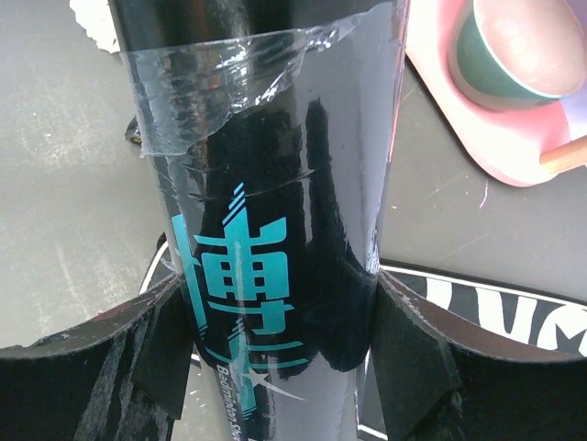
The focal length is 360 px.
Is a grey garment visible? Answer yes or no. No.
